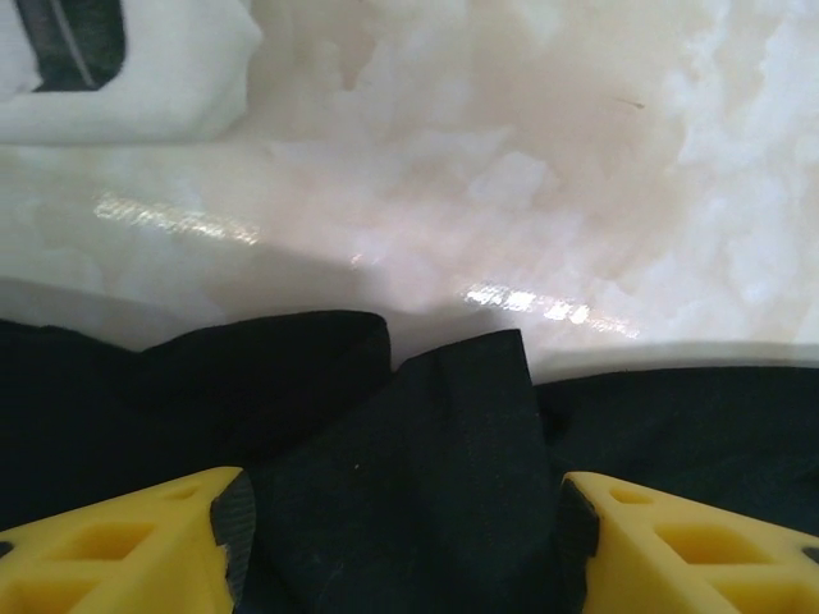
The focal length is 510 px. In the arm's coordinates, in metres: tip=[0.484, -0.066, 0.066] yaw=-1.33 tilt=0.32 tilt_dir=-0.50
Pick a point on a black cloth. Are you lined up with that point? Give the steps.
Black cloth: pixel (405, 485)
Where the gripper would land: (377, 423)
Gap right in the image ≈ 0.006 m
Gap up in the image ≈ -0.016 m
Image right, in the arm's axes = (cos(yaw), sin(yaw)) = (cos(-1.33), sin(-1.33)) = (0.238, -0.971)
Image up, in the arm's axes = (-sin(yaw), cos(yaw)) = (0.971, 0.238)
Move = gap right × image right + gap up × image up = 0.006 × (0.238, -0.971) + (-0.016) × (0.971, 0.238) = (-0.014, -0.010) m
Goal = tip + move = (0.484, -0.066) + (-0.014, -0.010) = (0.470, -0.076) m
Distance to move = √((-0.014)² + (-0.010)²) = 0.017 m
Lined up (within 0.02 m)? 0.017 < 0.02, so yes
